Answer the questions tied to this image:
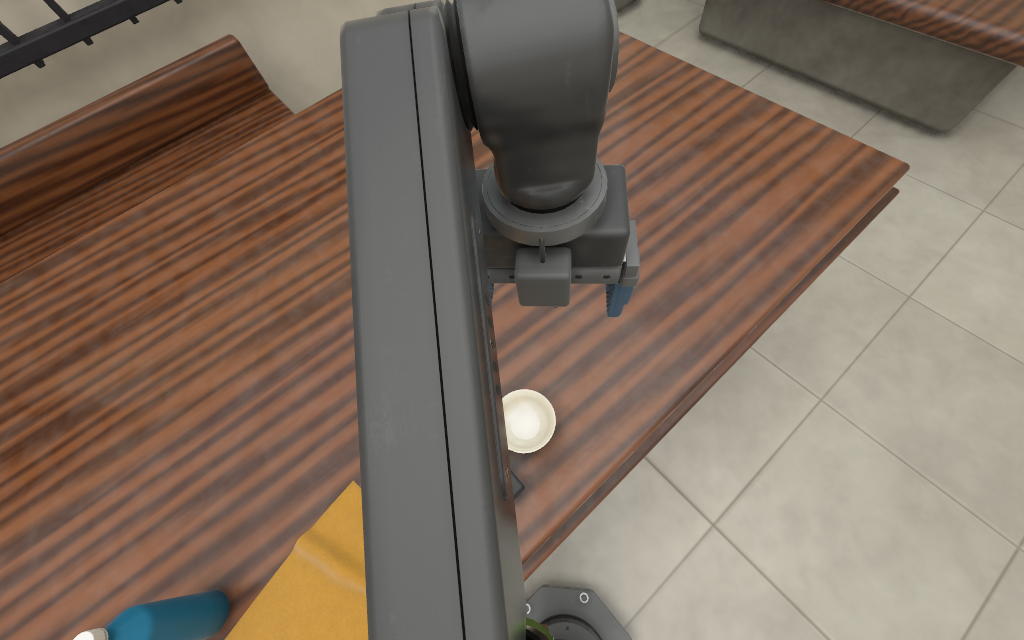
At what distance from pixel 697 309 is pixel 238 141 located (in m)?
2.059

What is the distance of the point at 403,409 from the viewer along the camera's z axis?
0.107 meters

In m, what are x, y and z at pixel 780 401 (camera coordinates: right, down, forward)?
(0.957, 0.291, 1.419)

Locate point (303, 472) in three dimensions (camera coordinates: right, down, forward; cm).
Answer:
(-38.4, 28.1, 73.4)

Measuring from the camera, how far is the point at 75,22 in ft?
4.770

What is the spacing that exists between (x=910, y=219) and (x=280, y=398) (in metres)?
2.418

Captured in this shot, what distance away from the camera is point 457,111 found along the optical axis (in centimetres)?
14.5

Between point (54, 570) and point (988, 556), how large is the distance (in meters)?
2.262

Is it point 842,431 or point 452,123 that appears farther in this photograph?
point 842,431

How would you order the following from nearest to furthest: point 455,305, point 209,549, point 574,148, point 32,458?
point 455,305
point 574,148
point 209,549
point 32,458

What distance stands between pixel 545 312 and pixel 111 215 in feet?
6.504

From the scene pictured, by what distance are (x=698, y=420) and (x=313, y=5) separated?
8.751 ft

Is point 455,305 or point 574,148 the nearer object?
point 455,305

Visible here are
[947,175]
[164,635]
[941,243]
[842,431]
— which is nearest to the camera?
[164,635]

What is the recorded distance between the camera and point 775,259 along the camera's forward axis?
832mm

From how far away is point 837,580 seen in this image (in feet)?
3.854

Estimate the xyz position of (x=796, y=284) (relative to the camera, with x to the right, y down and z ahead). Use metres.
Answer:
(0.579, -0.072, 0.810)

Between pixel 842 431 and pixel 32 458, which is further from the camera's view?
pixel 842 431

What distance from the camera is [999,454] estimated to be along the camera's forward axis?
1277 mm

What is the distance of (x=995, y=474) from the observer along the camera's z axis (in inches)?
49.34

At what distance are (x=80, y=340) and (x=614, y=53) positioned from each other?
1.306 meters

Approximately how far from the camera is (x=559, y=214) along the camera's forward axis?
0.209 m

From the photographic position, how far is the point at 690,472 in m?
1.345
